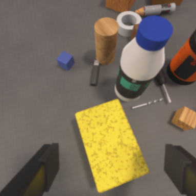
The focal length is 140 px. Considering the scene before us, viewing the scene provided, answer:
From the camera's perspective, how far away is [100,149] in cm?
17.4

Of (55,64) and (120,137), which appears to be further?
(55,64)

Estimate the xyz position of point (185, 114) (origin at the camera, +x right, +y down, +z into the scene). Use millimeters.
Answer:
(129, 25, 203)

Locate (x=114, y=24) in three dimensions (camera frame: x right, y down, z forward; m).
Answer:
(0.025, -0.108, 0.203)

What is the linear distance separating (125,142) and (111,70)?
13.8 cm

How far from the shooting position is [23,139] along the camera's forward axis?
0.22 meters

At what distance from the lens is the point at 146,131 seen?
0.22 metres

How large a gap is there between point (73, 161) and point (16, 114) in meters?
0.13

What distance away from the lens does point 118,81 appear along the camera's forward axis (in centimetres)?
20.1

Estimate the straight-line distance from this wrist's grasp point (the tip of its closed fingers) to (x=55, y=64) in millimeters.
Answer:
206

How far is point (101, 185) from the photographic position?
6.33 inches

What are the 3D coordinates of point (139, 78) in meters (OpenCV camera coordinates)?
(0.049, -0.022, 0.160)

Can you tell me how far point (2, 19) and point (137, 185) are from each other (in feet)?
1.40

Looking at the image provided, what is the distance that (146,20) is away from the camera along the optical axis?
0.12 m

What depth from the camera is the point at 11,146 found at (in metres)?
0.22

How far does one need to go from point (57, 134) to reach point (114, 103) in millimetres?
105

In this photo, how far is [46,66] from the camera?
0.27 m

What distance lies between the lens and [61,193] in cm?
19.3

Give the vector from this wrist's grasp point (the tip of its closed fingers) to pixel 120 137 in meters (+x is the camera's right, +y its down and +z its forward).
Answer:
(0.017, -0.005, 0.047)

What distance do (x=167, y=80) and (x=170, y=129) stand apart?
0.294ft

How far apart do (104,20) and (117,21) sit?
3.42 inches
